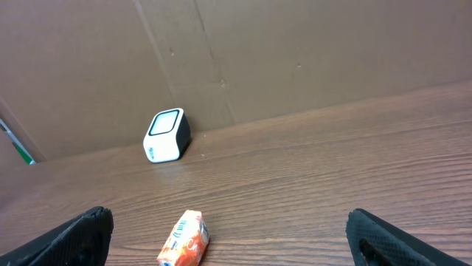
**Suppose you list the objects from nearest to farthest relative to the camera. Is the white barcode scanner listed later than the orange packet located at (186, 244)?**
yes

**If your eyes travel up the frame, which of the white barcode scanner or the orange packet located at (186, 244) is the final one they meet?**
the white barcode scanner

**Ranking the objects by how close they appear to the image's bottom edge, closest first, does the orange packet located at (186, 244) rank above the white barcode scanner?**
yes

